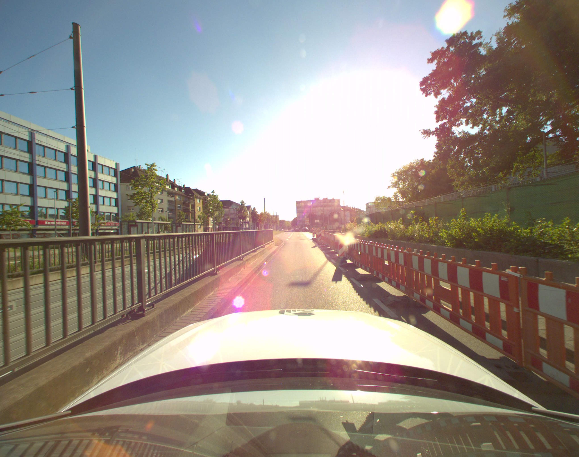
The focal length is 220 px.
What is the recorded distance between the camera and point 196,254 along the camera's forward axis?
4.40 m

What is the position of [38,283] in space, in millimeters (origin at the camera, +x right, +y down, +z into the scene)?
(-2022, 444, 1720)

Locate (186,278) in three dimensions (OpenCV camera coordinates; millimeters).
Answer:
(-1975, 937, 4008)

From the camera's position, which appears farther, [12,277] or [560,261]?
[560,261]

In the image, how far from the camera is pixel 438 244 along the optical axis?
8.03m

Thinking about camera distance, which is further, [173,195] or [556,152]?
[173,195]

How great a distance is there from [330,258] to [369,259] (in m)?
4.02

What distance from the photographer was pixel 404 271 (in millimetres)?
4534

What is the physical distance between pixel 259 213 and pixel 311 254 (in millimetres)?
41222

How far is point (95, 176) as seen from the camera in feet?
144

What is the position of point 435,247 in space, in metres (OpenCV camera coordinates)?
(5.19, 0.74, 7.94)

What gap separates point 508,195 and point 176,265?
1095 cm

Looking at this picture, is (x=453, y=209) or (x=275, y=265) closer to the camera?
(x=275, y=265)

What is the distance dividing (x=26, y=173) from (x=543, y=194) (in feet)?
187

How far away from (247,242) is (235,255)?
6.03ft

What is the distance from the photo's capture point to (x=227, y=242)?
6430 mm

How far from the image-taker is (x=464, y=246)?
6.76m

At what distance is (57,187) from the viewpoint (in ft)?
121

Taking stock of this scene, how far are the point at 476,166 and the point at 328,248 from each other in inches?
630

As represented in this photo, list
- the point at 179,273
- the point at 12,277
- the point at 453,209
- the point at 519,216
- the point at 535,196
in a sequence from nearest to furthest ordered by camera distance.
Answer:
the point at 12,277
the point at 179,273
the point at 535,196
the point at 519,216
the point at 453,209

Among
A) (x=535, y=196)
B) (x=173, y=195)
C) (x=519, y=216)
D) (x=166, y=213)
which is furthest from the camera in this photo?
(x=173, y=195)

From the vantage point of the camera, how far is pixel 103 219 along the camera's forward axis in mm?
45868

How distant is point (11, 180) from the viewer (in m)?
31.0
